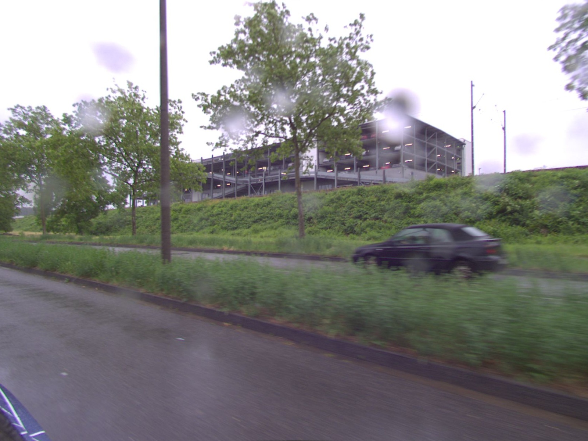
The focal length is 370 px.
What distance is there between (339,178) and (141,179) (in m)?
47.8

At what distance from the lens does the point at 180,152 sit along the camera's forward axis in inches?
1138

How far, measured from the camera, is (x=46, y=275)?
429 inches

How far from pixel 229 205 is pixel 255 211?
8035 mm

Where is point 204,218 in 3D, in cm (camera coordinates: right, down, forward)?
(-1239, -32, 5087)

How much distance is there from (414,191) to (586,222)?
1281cm

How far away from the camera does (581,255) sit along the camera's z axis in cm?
1026

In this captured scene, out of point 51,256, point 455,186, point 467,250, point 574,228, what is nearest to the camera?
point 467,250

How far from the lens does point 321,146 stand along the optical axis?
2050cm

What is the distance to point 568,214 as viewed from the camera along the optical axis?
2265cm

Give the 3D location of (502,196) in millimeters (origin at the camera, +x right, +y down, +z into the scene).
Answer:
(14693, -1641, 25637)

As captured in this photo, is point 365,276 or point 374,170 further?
point 374,170

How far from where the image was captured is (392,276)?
12892 mm

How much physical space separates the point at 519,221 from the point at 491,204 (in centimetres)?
287

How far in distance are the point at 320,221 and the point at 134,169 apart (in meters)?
17.3

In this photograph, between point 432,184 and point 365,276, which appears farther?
point 432,184

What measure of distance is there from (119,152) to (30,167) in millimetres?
11824

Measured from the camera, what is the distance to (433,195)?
30.6 meters

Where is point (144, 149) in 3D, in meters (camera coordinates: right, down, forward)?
(-10.08, -4.69, 24.97)

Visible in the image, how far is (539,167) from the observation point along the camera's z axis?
27703mm

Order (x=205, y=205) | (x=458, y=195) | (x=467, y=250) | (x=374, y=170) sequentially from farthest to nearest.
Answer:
(x=374, y=170), (x=205, y=205), (x=458, y=195), (x=467, y=250)

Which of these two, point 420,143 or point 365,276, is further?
point 420,143

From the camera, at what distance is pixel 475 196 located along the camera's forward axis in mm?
28678
